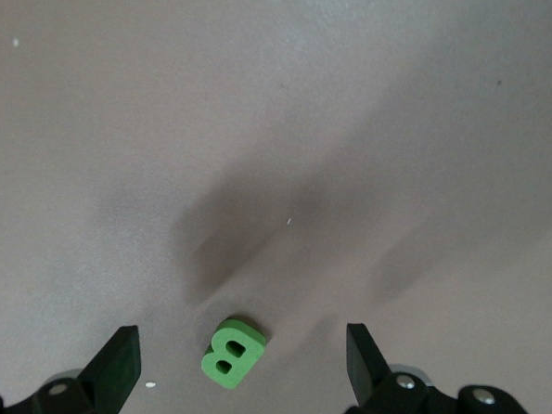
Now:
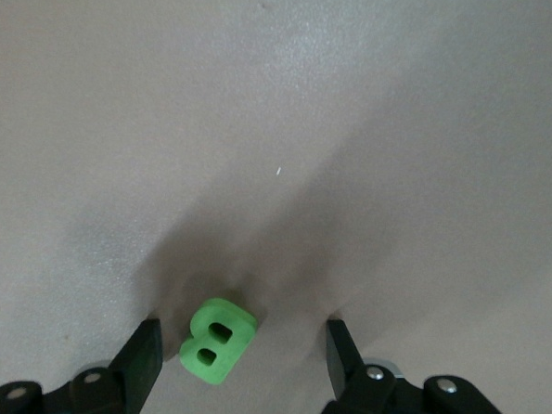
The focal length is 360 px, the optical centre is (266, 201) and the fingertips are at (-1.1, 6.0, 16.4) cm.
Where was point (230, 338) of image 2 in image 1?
[243, 353]
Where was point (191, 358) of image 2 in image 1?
[211, 367]
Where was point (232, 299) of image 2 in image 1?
[247, 320]
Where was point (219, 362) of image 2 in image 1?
[234, 371]
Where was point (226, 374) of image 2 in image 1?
[239, 381]
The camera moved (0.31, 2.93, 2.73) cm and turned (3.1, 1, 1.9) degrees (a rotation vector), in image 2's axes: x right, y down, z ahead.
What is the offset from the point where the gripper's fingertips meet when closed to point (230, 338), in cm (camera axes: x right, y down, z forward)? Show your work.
Match in image 1: (243, 353)
Lens distortion: small
Corrected for the turn = (243, 353) rotated by (-3.1, -1, -1.9) degrees = (242, 378)
Parallax in y = 378 - 338 = 40 px
Pixels from centre = 378 - 201 = 177 px
Depth = (focal length * move down - pixels from centre * move ahead) / parallax = (360 * 2.93 - 177 * 2.73) / 40 = (1054.8 - 483.21) / 40 = 571.59 / 40 = 14.3 cm
Right of the camera = (x - centre x) * depth / focal length = (230 - 266) * 14.3 / 360 = -1.4 cm
Down from the camera = (y - centre y) * depth / focal length = (338 - 201) * 14.3 / 360 = 5.4 cm
Offset = (right, down, depth) - fingertips = (-1.4, 5.4, 14.3) - (-1.1, 6.0, 16.4) = (-0.3, -0.6, -2.1) cm
Between the fingers? yes
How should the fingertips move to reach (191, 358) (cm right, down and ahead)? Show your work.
Match in image 1: (211, 367)
Lens distortion: small
Corrected for the turn = (211, 367) rotated by (-3.1, -1, -1.9) degrees = (209, 394)
Parallax in y = 394 - 358 = 36 px
Pixels from centre = 394 - 201 = 193 px
Depth = (focal length * move down - pixels from centre * move ahead) / parallax = (360 * 2.93 - 193 * 2.73) / 36 = (1054.8 - 526.89) / 36 = 527.91 / 36 = 14.7 cm
Right of the camera = (x - centre x) * depth / focal length = (191 - 266) * 14.7 / 360 = -3.1 cm
Down from the camera = (y - centre y) * depth / focal length = (358 - 201) * 14.7 / 360 = 6.4 cm
Offset = (right, down, depth) - fingertips = (-3.1, 6.4, 14.7) - (-1.1, 6.0, 16.4) = (-2.0, 0.4, -1.7) cm
Between the fingers? yes
